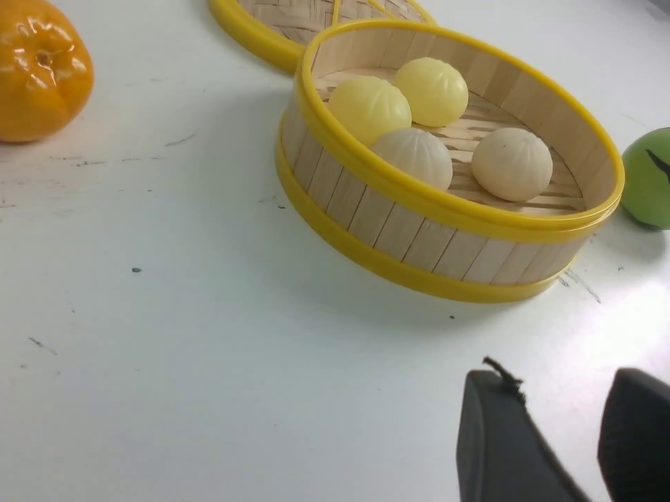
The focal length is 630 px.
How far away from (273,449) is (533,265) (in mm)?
188

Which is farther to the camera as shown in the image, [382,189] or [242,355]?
[382,189]

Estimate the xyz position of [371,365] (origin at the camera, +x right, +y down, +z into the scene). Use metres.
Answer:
(0.019, 0.059, 0.322)

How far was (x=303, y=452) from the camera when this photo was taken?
0.905 ft

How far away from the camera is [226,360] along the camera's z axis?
0.297 meters

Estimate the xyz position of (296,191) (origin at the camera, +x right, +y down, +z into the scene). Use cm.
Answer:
(-2.3, -3.7, 38.8)

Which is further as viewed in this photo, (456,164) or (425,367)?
(456,164)

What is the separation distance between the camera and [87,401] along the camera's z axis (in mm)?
262

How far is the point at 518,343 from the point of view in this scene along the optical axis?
1.202ft

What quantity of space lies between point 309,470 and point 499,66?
1.147 ft

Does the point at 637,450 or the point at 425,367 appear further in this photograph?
the point at 425,367

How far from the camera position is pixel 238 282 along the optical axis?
334mm

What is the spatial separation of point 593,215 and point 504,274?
6.1cm

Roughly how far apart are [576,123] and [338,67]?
0.176 meters

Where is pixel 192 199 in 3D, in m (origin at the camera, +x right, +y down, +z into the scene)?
(-0.084, -0.031, 0.369)

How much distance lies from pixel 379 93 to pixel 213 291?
0.546ft

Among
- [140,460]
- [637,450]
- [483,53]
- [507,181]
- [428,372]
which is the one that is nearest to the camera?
[637,450]

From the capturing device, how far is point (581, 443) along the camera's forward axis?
327 mm

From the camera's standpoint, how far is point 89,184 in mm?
351

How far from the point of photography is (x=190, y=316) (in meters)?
0.309

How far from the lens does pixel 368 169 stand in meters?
0.338

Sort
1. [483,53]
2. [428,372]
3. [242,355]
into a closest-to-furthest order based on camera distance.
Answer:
[242,355] < [428,372] < [483,53]

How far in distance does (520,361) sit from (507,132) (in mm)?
150
